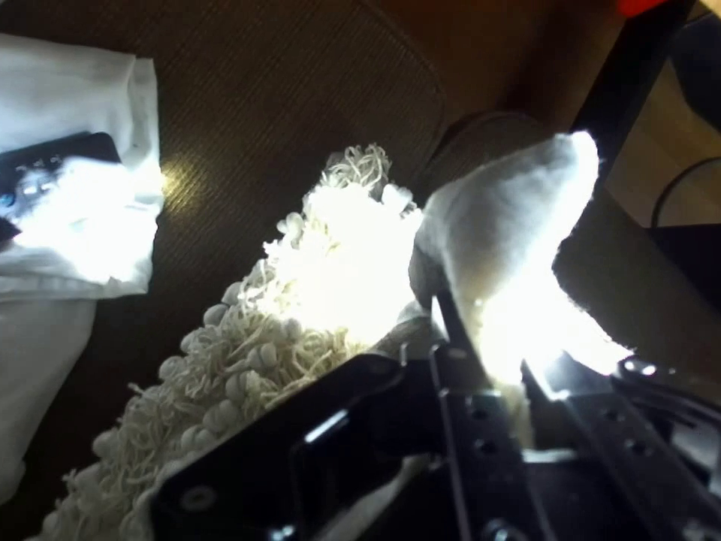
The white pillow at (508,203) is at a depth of 130 mm.
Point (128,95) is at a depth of 342 mm.
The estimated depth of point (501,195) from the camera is 131 mm.
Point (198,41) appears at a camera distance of 368 mm.
